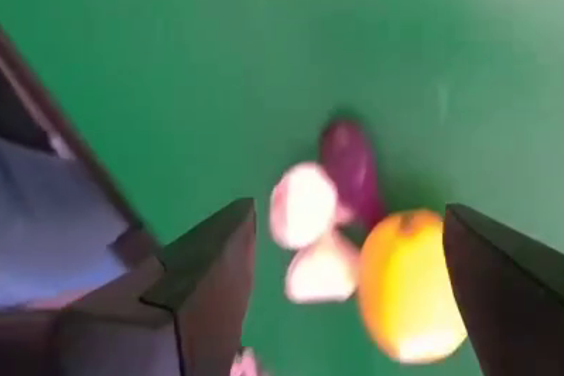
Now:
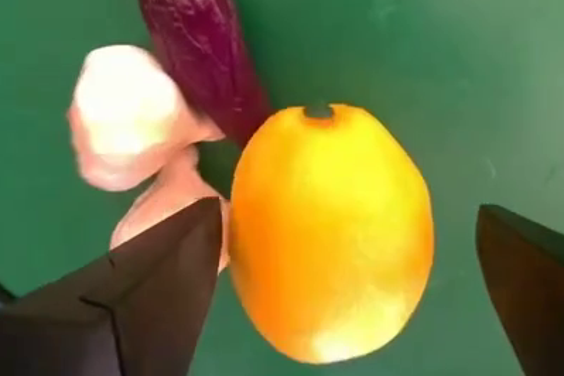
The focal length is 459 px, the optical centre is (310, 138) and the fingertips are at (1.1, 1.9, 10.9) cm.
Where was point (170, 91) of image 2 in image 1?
[332, 196]
